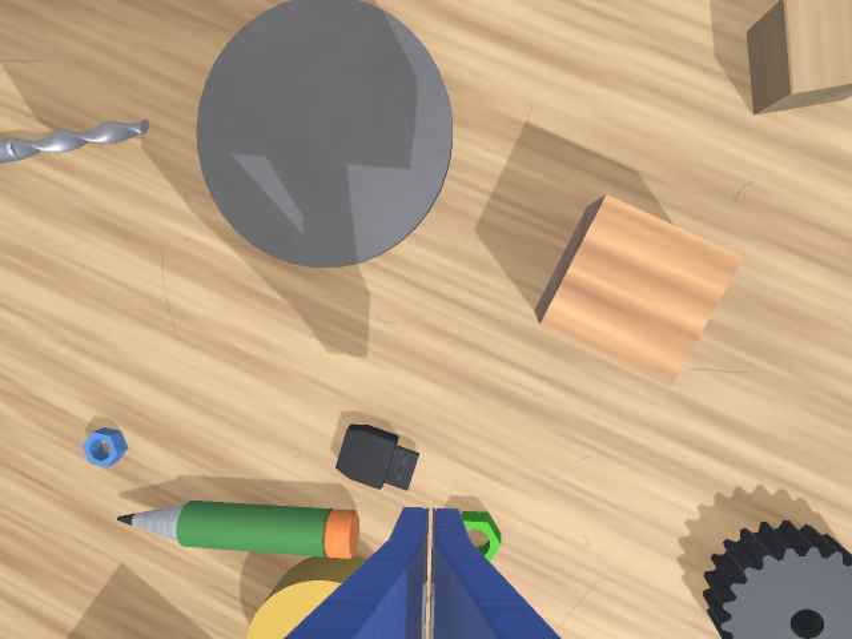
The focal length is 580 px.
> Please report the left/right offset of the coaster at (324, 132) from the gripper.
left: 3.7 centimeters
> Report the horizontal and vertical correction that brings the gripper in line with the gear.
right: 10.9 centimeters and down: 2.8 centimeters
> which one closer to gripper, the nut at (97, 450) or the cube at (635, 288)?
the cube
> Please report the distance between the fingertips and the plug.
6.8 centimeters
